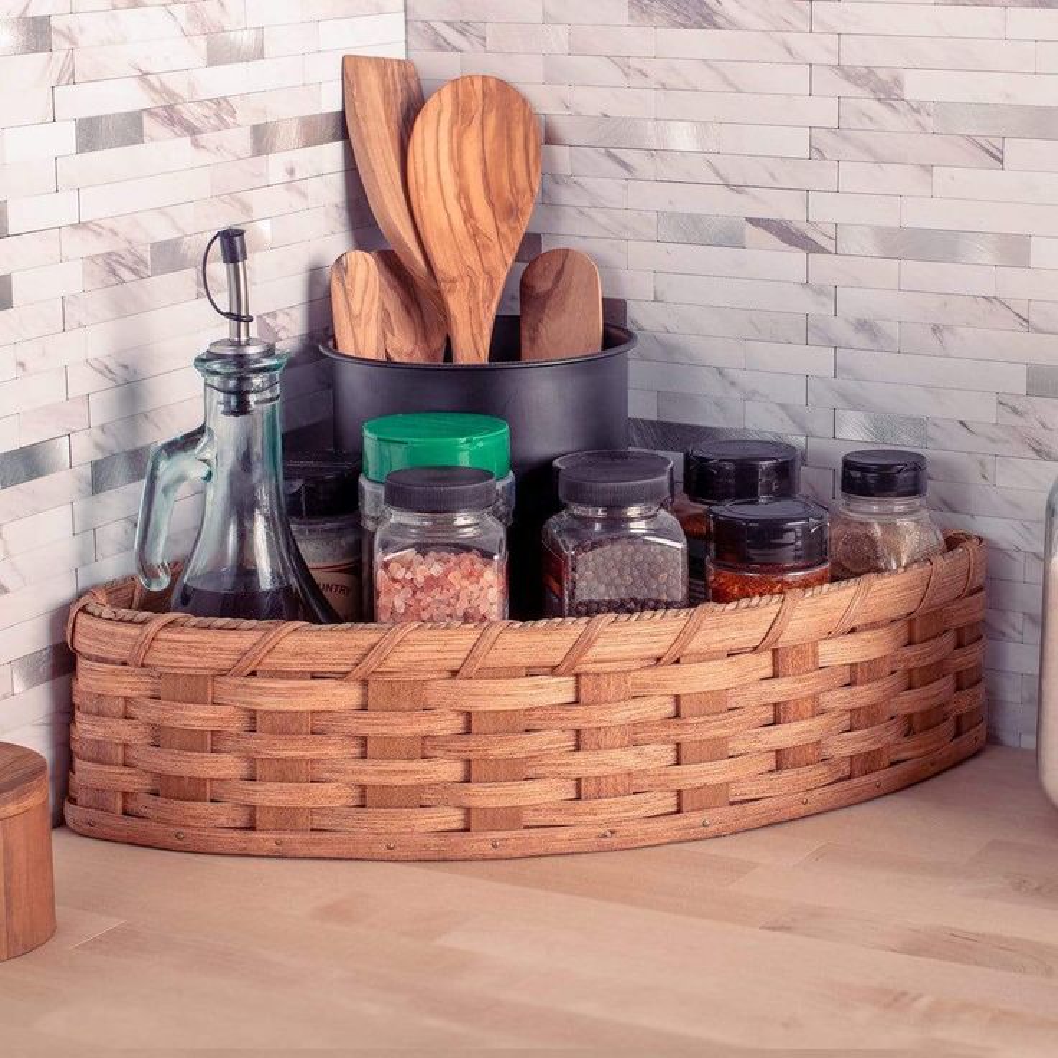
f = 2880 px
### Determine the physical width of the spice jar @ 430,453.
0.07m

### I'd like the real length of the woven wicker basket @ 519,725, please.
0.39m

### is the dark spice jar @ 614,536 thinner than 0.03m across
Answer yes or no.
No

